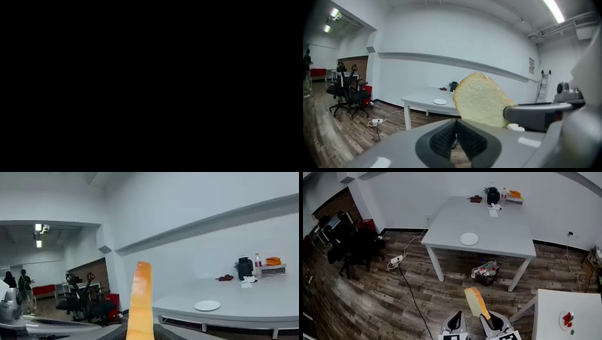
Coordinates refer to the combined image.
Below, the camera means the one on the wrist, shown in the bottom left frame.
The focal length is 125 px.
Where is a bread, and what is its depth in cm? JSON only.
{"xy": [140, 311], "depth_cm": 10.9}
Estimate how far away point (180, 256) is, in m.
1.696
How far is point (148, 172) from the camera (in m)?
1.752
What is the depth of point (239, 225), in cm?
113.3
